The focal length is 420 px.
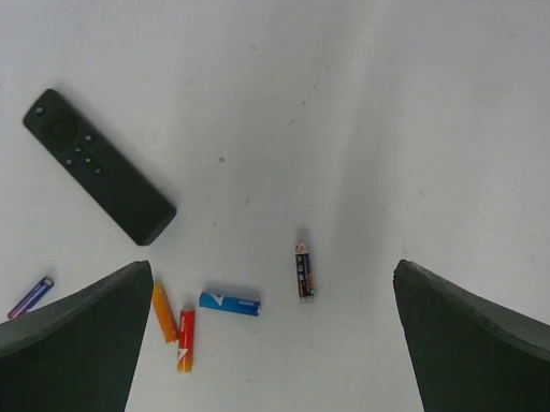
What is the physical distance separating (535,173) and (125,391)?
0.857 feet

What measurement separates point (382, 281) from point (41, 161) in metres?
0.283

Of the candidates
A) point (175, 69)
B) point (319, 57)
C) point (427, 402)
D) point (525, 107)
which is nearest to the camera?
point (427, 402)

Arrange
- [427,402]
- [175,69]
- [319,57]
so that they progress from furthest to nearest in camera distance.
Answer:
[175,69], [319,57], [427,402]

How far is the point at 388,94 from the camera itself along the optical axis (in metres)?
0.287

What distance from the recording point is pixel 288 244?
0.291 m

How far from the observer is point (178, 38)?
1.075 feet

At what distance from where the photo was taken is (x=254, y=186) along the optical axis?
301 millimetres

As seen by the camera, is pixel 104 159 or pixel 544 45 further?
pixel 104 159

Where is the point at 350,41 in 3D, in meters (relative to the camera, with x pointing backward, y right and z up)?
(-0.297, 0.053, 0.115)

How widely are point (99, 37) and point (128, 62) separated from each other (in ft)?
0.121

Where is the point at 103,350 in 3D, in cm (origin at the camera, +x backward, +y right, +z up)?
(-10.8, -4.5, -3.8)

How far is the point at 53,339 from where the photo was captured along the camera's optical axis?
84 mm

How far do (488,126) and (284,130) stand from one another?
13.4 centimetres

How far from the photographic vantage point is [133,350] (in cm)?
13.0

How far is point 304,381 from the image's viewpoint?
27.8cm

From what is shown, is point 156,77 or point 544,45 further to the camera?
point 156,77

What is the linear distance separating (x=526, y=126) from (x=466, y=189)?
54mm

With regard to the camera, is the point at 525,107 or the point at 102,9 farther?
the point at 102,9

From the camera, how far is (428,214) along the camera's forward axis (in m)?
0.273

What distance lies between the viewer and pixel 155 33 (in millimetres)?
333

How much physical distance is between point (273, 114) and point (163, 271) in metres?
0.140

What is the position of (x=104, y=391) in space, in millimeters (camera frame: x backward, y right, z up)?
(-108, -45, -49)
